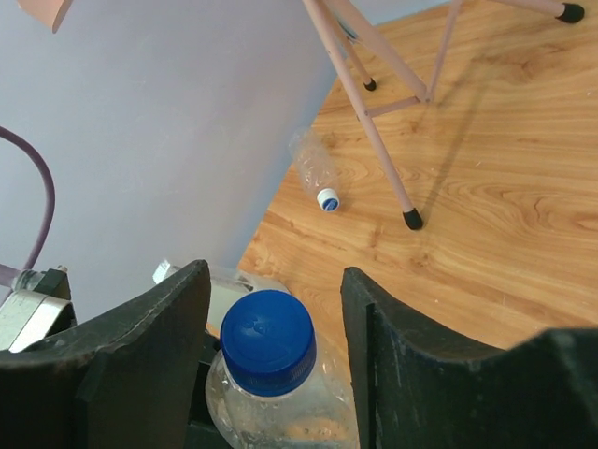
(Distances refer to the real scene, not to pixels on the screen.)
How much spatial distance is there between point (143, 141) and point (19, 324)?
61.0cm

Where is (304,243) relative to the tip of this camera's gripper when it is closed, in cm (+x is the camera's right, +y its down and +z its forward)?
(1.7, 1.5, 53.0)

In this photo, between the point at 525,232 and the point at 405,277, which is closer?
the point at 525,232

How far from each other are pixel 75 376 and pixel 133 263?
28.87 inches

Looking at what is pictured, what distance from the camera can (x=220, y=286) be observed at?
1.908ft

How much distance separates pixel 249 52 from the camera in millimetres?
779

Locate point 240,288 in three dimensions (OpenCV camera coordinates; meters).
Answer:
(-0.089, 0.097, 0.606)

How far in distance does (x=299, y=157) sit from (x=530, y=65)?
35.9cm

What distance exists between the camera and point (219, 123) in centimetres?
77.3

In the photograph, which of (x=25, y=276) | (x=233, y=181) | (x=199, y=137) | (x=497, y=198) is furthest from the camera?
(x=233, y=181)

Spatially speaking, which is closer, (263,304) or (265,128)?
(263,304)

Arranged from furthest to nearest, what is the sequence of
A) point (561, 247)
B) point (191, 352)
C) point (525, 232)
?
point (525, 232)
point (561, 247)
point (191, 352)

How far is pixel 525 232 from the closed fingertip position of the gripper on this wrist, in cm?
34.9

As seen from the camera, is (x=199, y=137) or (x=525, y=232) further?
(x=199, y=137)

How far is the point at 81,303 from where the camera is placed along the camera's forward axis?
0.705m

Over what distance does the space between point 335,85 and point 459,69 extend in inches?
12.06

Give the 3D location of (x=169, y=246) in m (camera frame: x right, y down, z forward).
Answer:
(-0.249, 0.042, 0.767)

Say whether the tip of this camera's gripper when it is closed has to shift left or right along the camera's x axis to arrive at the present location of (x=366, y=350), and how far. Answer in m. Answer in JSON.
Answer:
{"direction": "right", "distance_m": 0.025}

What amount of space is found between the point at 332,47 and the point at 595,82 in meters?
0.278

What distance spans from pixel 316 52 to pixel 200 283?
816mm

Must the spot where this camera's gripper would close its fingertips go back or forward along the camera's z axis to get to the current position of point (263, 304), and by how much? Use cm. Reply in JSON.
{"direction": "back", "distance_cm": 2.3}

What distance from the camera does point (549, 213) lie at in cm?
39.6

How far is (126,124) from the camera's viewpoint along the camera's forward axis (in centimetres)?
69.3

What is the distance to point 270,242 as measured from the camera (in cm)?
75.9

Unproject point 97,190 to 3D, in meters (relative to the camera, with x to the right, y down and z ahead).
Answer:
(-0.351, -0.059, 0.687)

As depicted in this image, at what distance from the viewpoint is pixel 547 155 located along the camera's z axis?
42.5 centimetres

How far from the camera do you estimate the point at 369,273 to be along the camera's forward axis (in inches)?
21.24
